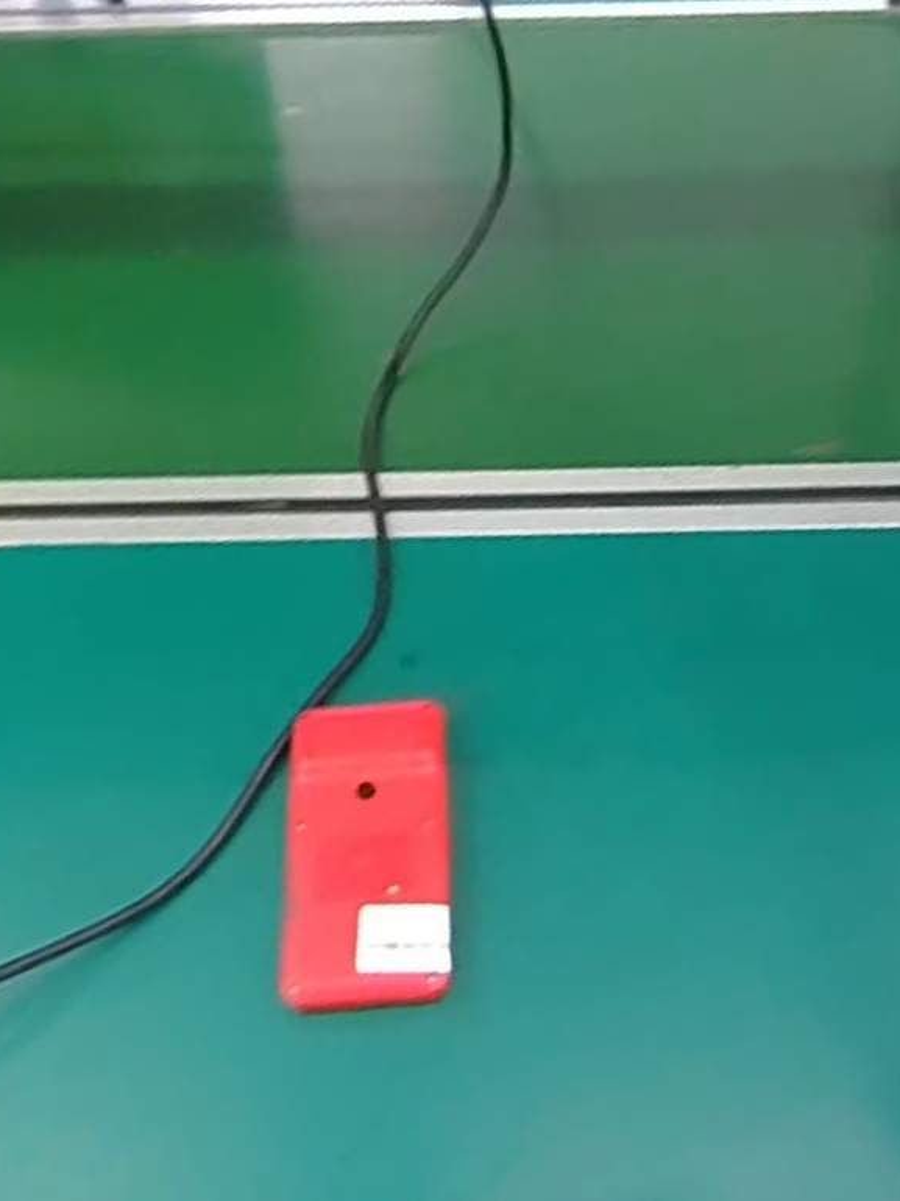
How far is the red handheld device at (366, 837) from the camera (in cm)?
46.2
